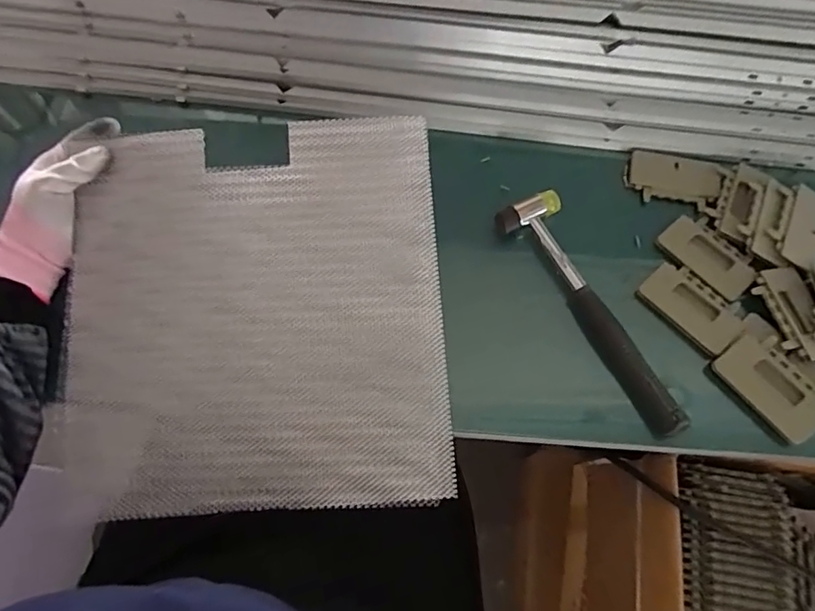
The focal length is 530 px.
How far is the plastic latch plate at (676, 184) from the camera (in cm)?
52.6
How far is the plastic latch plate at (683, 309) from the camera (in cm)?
47.5
